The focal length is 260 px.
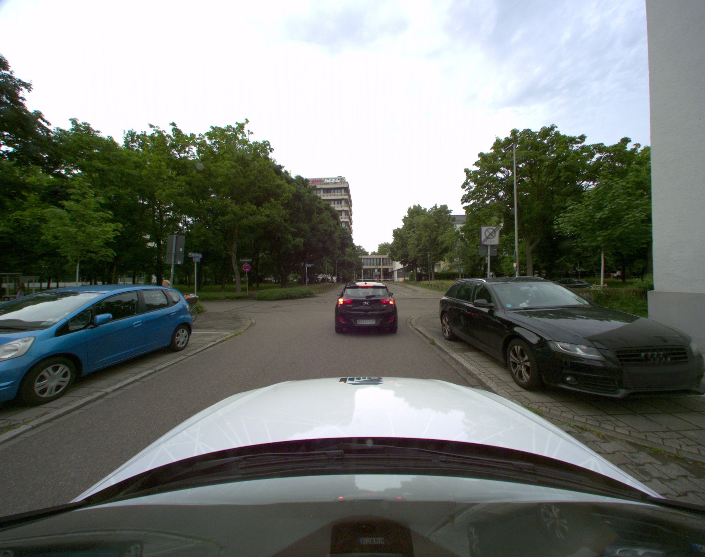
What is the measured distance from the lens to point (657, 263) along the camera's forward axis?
18.2 ft

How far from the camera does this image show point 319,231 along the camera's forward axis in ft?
90.8

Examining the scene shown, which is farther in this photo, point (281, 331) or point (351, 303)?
point (281, 331)

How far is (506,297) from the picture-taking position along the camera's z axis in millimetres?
6122

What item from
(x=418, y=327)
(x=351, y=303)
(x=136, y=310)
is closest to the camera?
(x=136, y=310)

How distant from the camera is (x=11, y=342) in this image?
333 centimetres

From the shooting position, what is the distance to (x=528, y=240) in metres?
22.7

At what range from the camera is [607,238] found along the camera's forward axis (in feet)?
39.9

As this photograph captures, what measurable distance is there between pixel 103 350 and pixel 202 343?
2.49 metres

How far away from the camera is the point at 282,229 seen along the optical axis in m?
24.2

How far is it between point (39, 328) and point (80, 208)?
43.9 ft

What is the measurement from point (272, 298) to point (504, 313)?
19.4 m

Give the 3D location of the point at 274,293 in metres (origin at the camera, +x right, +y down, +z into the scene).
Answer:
(-6.79, 1.32, 21.46)

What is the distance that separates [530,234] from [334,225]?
18.4 metres

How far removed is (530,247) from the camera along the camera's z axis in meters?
22.6

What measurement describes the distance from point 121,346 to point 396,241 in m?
43.3

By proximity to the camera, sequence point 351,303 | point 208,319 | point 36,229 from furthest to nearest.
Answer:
point 36,229 → point 208,319 → point 351,303

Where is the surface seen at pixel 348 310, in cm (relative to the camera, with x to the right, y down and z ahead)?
(-25, 88, 707)

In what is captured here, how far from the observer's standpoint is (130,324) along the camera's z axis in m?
4.72

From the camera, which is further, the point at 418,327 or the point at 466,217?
the point at 466,217

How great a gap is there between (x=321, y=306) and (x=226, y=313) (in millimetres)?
4772

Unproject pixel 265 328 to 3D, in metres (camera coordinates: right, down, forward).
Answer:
(-3.07, 1.70, 8.84)
